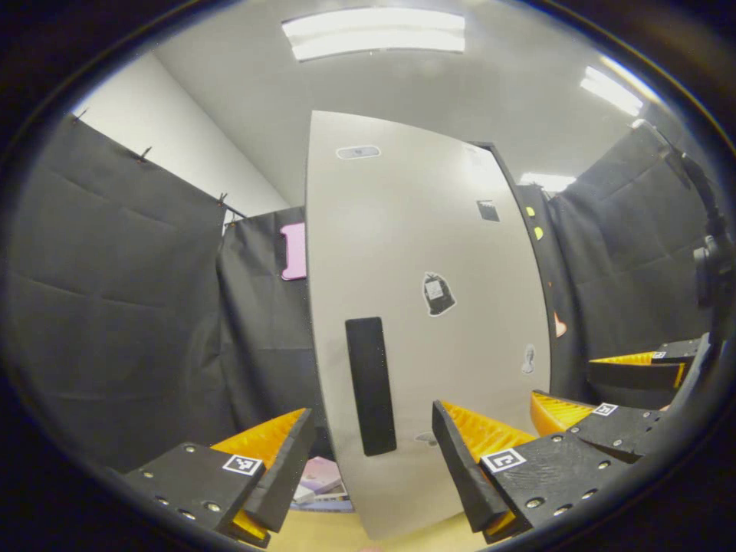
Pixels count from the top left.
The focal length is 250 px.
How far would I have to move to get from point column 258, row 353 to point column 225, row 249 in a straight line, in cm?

66.6 cm

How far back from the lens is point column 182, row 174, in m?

1.316 m

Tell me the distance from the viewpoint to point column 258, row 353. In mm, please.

950 mm

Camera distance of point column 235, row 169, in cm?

205.9 cm

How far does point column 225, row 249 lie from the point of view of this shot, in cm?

117.2 cm

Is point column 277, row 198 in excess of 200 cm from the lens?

yes

